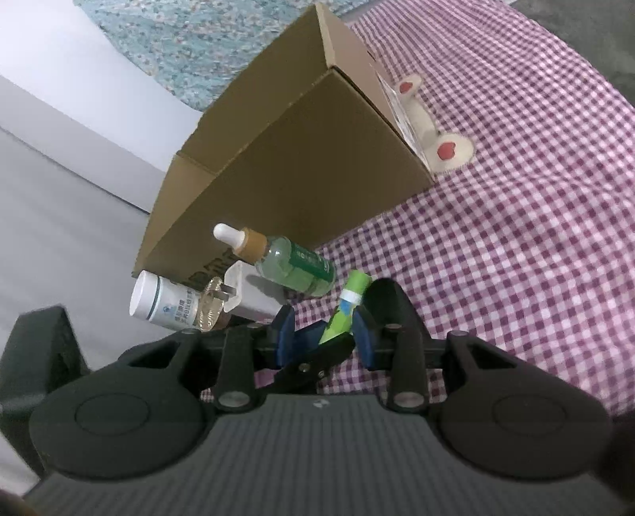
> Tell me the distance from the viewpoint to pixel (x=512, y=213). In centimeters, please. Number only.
17.9
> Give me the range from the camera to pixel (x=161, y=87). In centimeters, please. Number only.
125.1
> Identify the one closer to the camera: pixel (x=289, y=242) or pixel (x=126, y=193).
pixel (x=289, y=242)
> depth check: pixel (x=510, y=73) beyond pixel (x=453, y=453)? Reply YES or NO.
YES
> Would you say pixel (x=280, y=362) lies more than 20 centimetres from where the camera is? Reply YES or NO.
NO
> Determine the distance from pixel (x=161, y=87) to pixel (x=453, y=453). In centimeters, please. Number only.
173.8
